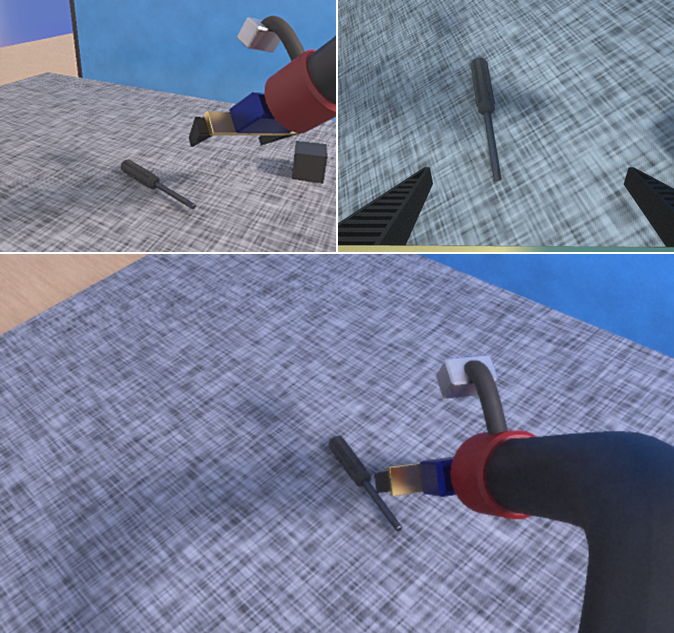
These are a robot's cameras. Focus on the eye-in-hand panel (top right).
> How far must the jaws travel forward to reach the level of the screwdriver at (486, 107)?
Approximately 11.3 cm
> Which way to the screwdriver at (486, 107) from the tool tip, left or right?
Left
